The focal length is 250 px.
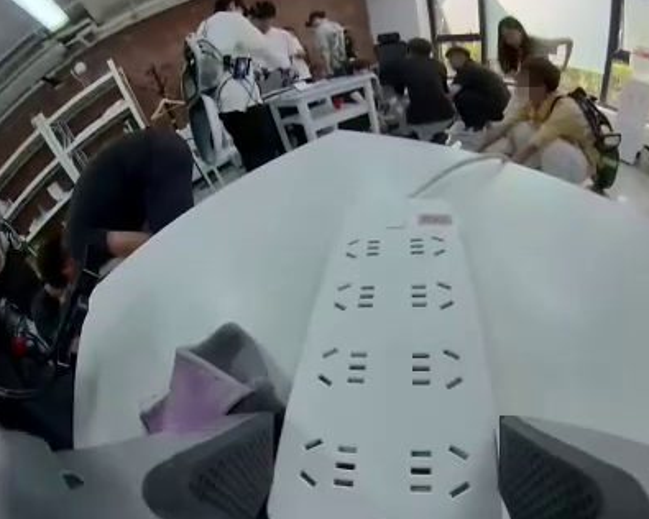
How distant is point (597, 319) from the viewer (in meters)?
0.099

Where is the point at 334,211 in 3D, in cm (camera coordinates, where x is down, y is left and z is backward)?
(-5.4, -1.0, -28.0)

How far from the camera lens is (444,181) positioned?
260 mm

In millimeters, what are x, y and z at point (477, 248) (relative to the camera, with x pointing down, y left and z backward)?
(-12, -121, -175)

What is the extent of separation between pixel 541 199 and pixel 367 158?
248mm

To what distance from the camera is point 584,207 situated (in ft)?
0.543

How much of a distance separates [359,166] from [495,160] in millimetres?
188

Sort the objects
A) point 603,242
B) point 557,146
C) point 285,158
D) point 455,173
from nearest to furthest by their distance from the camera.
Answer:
point 603,242 → point 455,173 → point 285,158 → point 557,146

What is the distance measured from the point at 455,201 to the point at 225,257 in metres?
0.256

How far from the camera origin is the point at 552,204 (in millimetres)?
182

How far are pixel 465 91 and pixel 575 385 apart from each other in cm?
279.6

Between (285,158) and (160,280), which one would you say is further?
(285,158)

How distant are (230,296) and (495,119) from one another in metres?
2.923

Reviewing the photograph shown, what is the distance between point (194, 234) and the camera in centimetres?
37.1

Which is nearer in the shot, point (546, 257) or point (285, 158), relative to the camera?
point (546, 257)

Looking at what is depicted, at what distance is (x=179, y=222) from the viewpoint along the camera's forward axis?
1.420 feet

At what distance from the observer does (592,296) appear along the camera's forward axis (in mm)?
110

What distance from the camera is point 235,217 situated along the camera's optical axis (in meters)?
0.356

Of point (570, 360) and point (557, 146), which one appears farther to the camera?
point (557, 146)

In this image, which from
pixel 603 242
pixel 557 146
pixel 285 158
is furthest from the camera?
pixel 557 146

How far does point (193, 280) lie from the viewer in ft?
0.911

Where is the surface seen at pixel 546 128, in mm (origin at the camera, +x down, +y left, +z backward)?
(-749, -1103, -928)

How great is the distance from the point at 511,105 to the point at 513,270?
181.3 cm
